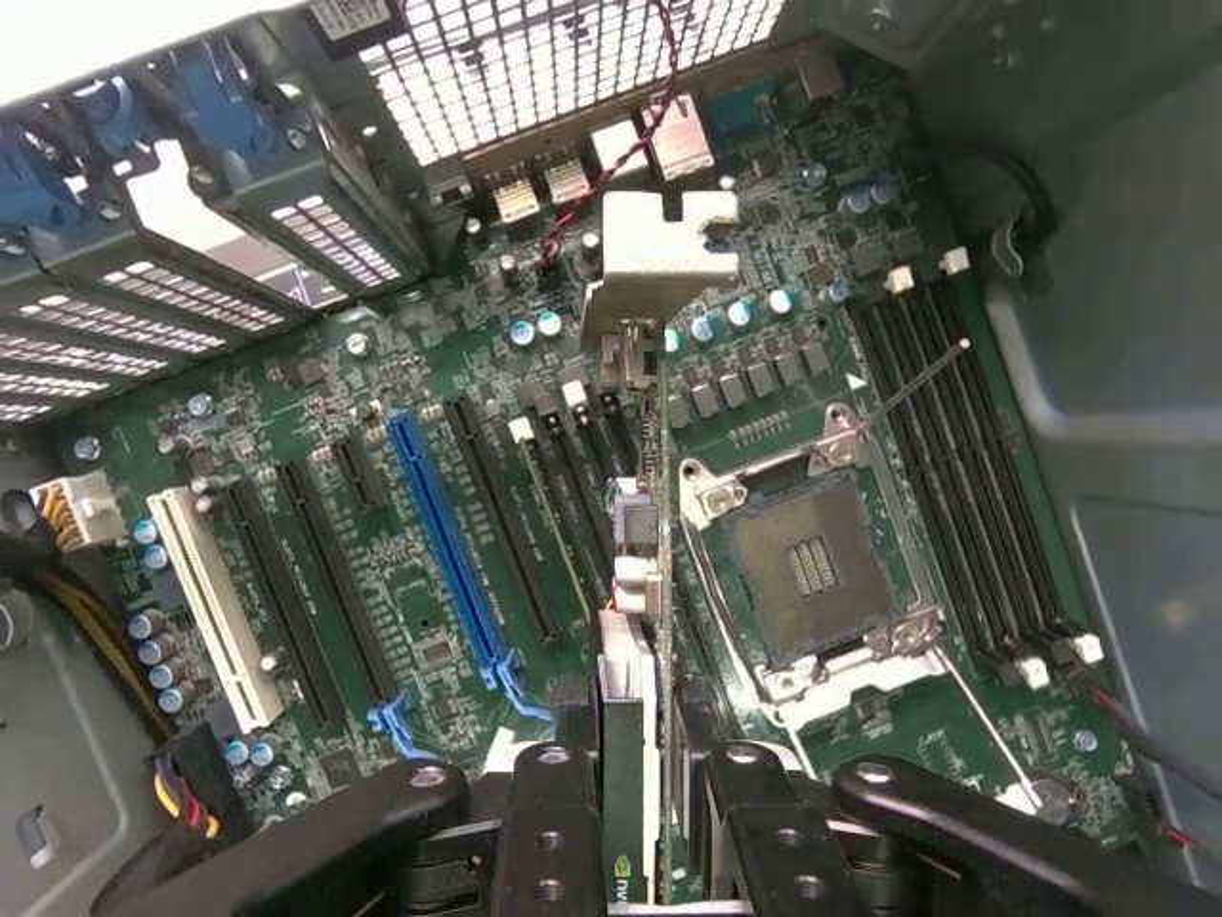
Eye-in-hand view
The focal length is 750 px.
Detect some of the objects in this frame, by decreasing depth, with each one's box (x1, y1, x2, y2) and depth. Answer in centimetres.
1. green computer motherboard: [55, 61, 1134, 846]; 26.2 cm
2. black yellow power cable: [31, 567, 174, 741]; 24.6 cm
3. white power connector: [31, 472, 128, 552]; 24.0 cm

